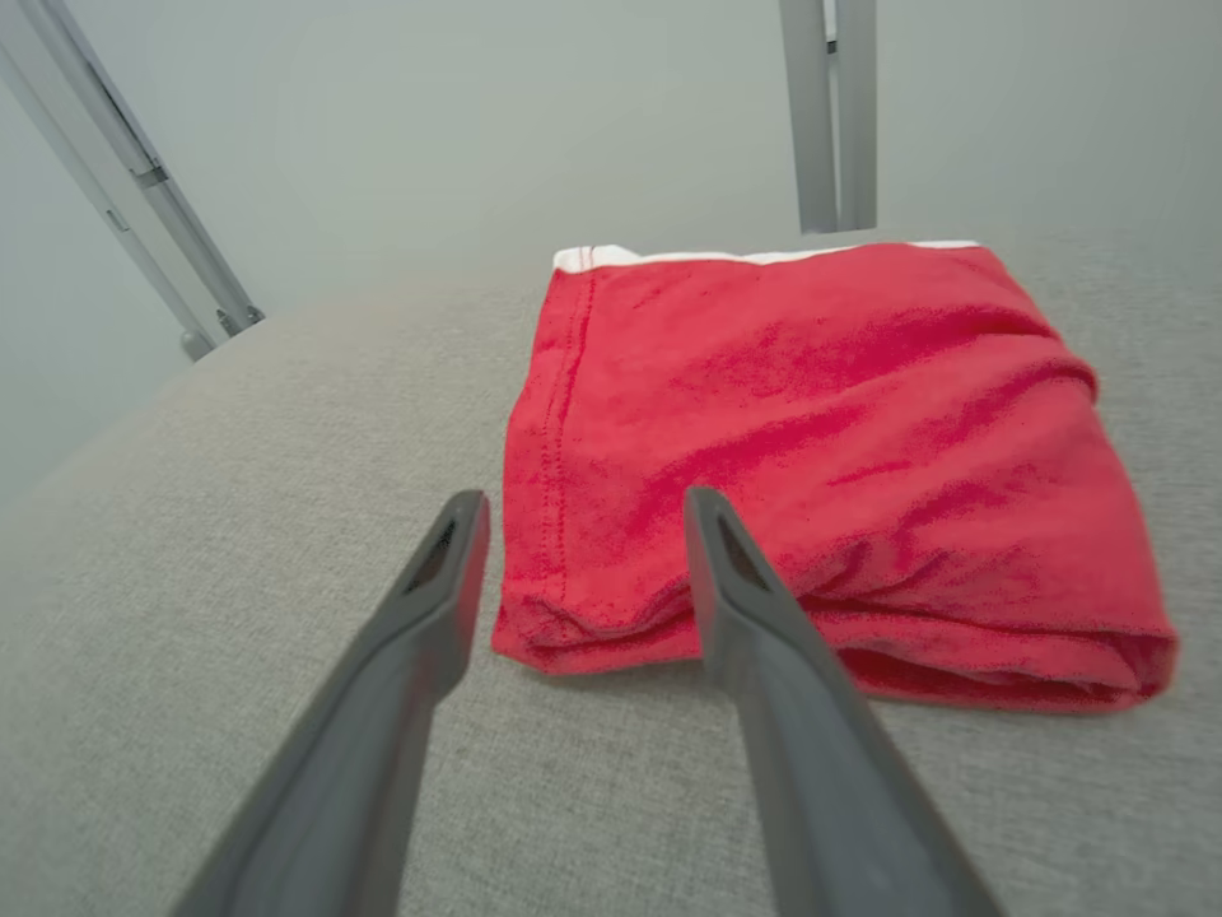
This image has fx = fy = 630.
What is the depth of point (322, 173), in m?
0.910
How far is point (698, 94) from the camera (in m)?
0.635
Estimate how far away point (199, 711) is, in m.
0.237
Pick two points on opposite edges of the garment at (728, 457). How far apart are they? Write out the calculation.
Real span ≈ 16.0 cm
Endpoints: (507, 443), (1130, 485)
Span in the image = √((1130 - 507)² + (485 - 443)²) = 624 px
